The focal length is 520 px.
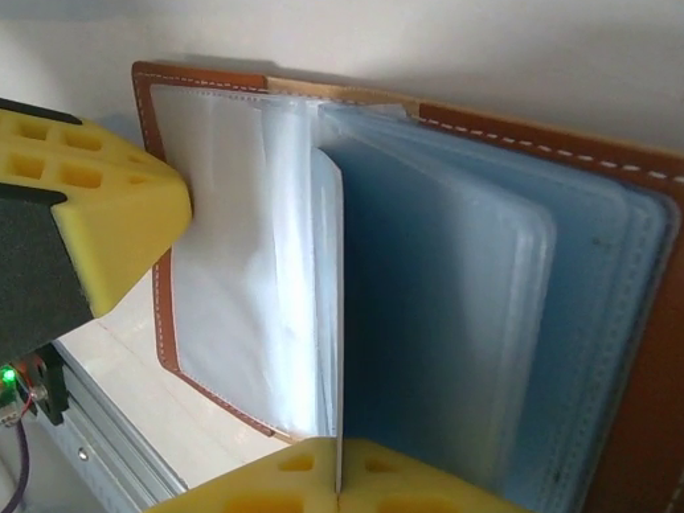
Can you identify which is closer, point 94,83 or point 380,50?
point 380,50

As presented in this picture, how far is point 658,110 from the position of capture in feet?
0.238

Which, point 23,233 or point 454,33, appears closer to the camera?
point 454,33

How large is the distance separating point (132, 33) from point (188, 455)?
0.172 m

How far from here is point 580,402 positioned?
3.30 inches

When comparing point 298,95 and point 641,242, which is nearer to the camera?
point 641,242

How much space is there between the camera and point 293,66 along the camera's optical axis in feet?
0.373

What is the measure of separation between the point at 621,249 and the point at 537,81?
0.095 feet

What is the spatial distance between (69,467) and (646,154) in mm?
451

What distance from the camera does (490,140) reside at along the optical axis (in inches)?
3.37

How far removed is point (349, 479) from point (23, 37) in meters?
0.211

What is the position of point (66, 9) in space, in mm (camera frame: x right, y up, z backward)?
(-90, 81, -170)

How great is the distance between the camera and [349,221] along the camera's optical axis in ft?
0.331

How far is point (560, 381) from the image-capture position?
0.084 m

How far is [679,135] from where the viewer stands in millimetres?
72

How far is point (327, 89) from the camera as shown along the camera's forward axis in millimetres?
107

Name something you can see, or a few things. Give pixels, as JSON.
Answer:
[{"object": "blue credit card", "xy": [339, 290]}]

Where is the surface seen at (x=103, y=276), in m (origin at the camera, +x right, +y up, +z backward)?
(-0.060, -0.005, -0.129)
